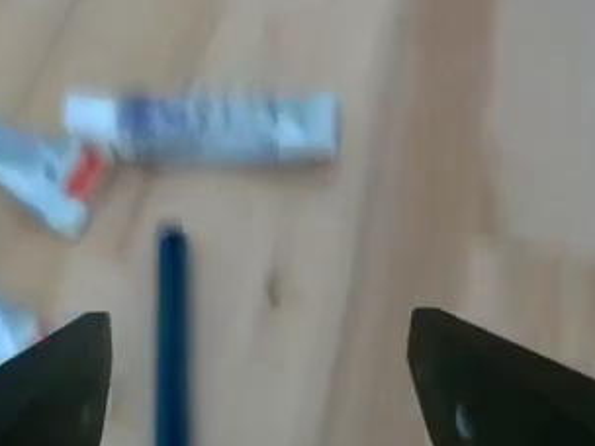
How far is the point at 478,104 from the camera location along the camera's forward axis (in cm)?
23.6

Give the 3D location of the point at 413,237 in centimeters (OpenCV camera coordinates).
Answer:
(3.7, 0.5, 21.2)

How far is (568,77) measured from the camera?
240mm

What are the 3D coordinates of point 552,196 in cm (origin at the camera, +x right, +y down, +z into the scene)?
(8.1, -0.9, 21.6)

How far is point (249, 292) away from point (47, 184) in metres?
0.08

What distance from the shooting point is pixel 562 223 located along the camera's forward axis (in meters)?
0.21

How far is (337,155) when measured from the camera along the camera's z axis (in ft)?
0.76

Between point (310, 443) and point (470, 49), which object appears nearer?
point (310, 443)

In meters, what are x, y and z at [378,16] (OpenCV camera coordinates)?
(0.032, -0.084, 0.263)

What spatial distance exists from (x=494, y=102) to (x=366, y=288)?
86 millimetres

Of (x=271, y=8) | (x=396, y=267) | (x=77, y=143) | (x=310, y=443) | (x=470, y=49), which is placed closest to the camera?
(x=310, y=443)

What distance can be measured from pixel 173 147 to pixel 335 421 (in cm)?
10.9

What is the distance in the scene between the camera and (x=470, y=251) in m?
0.21

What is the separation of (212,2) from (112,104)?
0.08m

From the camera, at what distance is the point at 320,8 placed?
0.880ft

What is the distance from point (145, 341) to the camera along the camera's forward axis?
0.20 meters

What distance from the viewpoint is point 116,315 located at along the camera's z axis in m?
0.20

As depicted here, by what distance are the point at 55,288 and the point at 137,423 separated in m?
0.06

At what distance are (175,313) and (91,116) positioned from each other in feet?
0.26

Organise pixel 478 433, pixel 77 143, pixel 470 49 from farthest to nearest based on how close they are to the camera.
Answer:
pixel 470 49 > pixel 77 143 > pixel 478 433

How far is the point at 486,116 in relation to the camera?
0.767 feet

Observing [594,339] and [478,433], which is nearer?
[478,433]

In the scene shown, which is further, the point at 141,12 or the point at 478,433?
the point at 141,12
